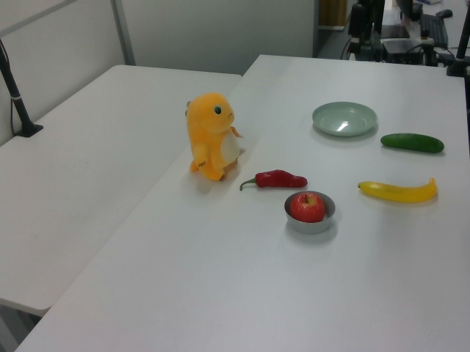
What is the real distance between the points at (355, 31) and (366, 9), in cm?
5.1
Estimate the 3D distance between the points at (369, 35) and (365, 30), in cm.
1.4
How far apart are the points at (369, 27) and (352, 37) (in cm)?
10.1
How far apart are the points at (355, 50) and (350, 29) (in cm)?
5.4
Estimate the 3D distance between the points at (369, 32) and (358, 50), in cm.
9.3
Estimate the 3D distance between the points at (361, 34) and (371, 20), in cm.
9.7
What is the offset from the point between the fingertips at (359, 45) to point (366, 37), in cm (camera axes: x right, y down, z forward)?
2.4, -2.6, 2.6
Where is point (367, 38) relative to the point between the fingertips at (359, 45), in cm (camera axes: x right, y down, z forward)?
2.6, -2.3, 2.7
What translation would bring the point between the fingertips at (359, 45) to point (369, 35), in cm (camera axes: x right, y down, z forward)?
2.8, -2.8, 2.2
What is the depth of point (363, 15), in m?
0.892
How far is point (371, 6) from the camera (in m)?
0.923
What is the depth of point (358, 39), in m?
0.934
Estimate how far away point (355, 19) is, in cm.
90.0
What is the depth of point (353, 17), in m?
0.900
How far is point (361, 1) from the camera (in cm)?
90.8
